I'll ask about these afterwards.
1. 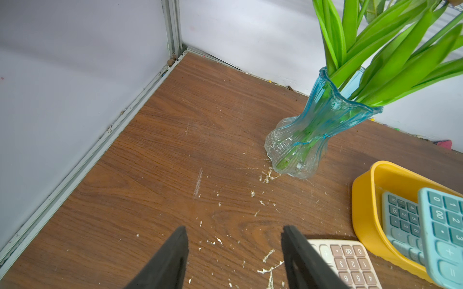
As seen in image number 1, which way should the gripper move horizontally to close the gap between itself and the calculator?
Right.

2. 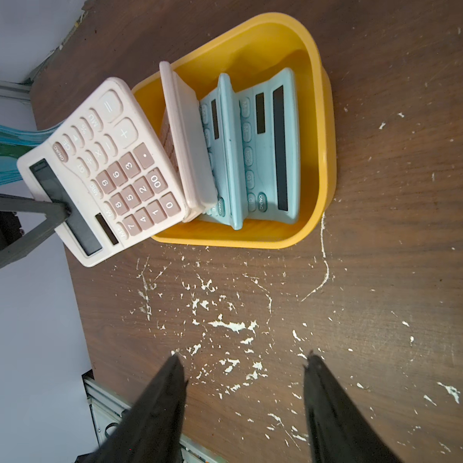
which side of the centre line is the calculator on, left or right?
Left.

